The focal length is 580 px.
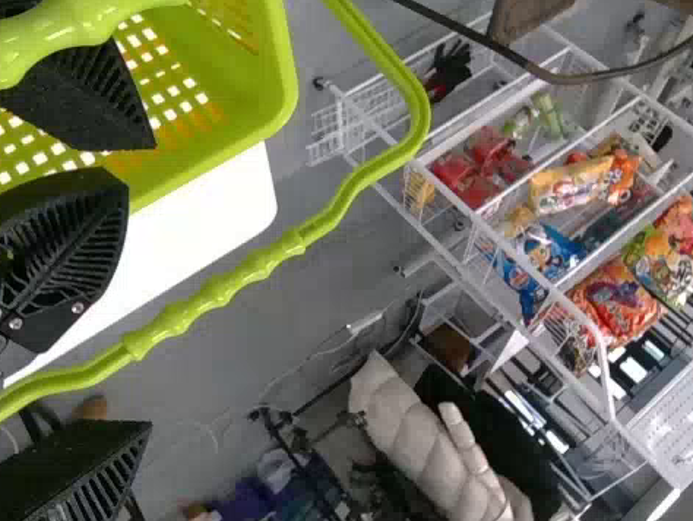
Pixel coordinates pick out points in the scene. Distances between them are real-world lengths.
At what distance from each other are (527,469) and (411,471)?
2.061ft

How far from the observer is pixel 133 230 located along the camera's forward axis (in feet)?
2.263

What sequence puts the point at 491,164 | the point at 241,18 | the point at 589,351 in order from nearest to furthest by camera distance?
the point at 241,18 < the point at 589,351 < the point at 491,164

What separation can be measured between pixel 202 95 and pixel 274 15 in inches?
3.76

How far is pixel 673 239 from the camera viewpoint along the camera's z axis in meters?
1.641

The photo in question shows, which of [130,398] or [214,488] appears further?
[214,488]

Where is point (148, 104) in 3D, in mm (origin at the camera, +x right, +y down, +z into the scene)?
(-133, -105, 392)

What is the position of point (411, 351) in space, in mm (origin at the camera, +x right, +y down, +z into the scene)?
(460, 649, 4040)

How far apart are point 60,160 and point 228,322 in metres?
2.145

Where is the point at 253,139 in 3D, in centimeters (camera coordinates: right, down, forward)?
(-6.1, -8.0, 38.5)

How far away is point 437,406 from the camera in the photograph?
3.342 metres

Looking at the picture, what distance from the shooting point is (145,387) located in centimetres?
239.1

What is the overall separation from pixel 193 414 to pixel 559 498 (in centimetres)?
196.2

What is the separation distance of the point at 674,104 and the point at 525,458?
260.8 centimetres

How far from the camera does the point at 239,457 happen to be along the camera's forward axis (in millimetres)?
3543

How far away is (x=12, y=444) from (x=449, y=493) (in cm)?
215.6

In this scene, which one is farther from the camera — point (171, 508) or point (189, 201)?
point (171, 508)

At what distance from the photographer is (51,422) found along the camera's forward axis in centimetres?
200.9

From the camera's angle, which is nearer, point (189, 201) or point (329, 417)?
point (189, 201)

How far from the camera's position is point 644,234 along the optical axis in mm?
1645

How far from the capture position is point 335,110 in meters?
1.847

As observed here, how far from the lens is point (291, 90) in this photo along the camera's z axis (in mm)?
369

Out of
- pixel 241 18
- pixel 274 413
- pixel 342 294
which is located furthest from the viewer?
pixel 274 413
